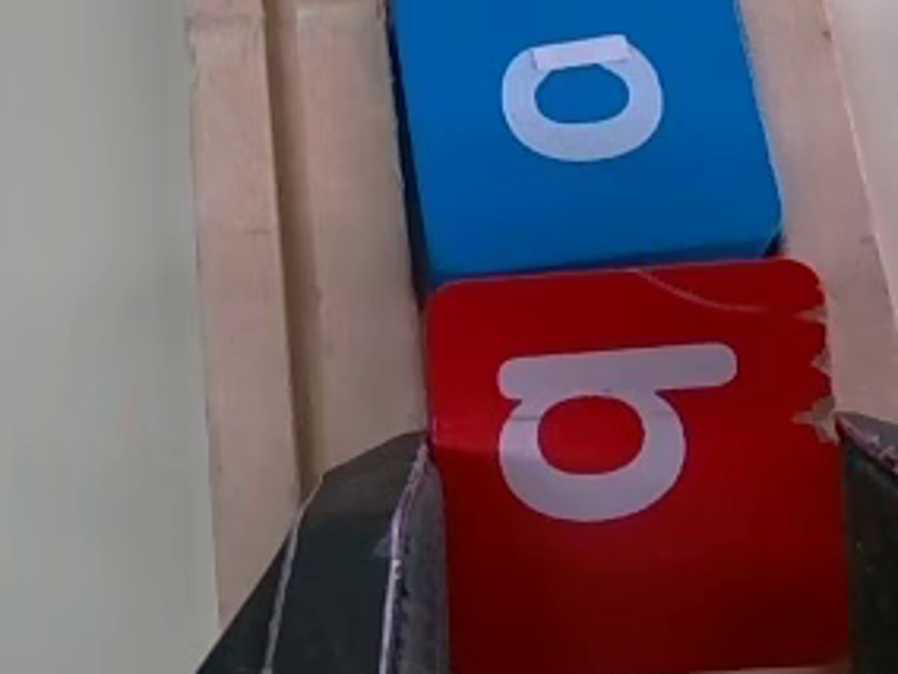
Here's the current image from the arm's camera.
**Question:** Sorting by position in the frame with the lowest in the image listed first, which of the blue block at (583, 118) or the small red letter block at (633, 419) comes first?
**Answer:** the small red letter block

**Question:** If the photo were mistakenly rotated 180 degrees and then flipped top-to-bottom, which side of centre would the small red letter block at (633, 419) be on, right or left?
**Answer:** left

